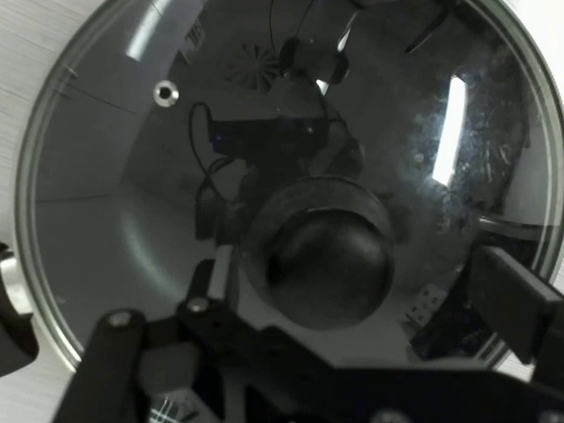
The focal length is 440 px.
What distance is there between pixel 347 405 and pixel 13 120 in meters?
0.282

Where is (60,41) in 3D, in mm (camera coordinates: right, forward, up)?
(-134, 265, 103)

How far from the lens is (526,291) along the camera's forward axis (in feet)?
0.429

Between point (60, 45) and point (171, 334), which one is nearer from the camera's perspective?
point (171, 334)

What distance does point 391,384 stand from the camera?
0.292 ft

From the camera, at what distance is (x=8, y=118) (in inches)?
10.75

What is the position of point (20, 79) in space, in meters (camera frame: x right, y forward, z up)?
(-0.161, 0.268, 0.081)

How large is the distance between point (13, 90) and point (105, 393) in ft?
0.827

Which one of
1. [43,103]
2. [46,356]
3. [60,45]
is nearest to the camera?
[43,103]

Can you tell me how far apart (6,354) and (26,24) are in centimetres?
18.9

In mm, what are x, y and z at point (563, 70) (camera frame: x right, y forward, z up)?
(192, 306, 97)

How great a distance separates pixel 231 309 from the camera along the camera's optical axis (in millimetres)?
121

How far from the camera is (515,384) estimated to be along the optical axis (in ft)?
0.306

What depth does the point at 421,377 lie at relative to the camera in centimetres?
9.5

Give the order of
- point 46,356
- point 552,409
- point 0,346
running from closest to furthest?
1. point 552,409
2. point 0,346
3. point 46,356

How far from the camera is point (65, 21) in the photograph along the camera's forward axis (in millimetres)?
263

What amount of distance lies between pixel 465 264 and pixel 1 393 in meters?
0.335

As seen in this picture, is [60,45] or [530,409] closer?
[530,409]

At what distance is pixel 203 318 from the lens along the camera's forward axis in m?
0.110

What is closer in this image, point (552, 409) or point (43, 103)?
point (552, 409)

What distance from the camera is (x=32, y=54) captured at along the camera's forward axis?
0.871ft

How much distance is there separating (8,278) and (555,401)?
0.216 metres
